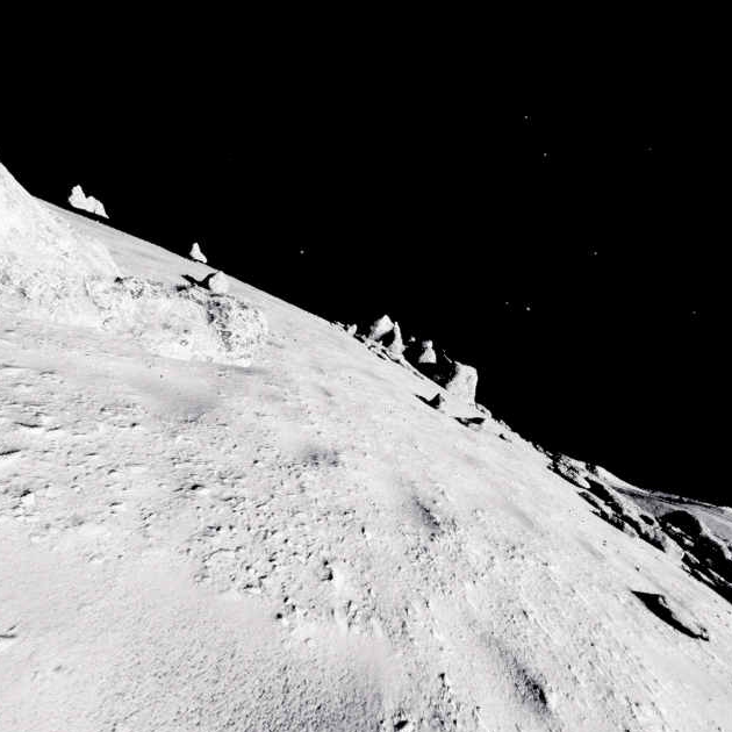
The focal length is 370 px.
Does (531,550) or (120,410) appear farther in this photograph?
(531,550)

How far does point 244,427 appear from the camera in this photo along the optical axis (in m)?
3.24

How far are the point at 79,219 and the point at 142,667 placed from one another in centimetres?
1255

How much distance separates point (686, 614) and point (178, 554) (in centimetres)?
516

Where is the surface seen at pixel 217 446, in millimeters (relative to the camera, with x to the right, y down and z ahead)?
(-1070, 588, 2686)

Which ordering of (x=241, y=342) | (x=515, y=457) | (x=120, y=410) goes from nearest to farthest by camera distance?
(x=120, y=410), (x=241, y=342), (x=515, y=457)

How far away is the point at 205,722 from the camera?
109 centimetres

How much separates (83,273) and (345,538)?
3.60 m

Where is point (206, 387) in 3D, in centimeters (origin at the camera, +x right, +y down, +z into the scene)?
(-159, 22, 371)

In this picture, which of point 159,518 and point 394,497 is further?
point 394,497

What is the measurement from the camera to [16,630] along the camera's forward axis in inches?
42.6

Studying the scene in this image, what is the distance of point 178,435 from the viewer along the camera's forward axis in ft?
8.46

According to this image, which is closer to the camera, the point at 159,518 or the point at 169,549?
the point at 169,549

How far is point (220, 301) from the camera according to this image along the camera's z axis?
476 centimetres

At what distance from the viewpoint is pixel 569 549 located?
448 cm

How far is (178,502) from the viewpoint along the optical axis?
6.32 feet

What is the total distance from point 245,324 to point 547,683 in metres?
4.39

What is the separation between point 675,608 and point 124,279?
23.2 ft

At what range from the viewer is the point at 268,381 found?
16.1 ft

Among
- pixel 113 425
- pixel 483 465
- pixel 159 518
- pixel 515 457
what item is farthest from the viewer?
pixel 515 457

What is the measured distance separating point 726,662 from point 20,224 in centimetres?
763

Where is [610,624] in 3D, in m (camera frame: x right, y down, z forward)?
(1.97, 2.09, 2.99)

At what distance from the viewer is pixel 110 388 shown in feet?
9.06
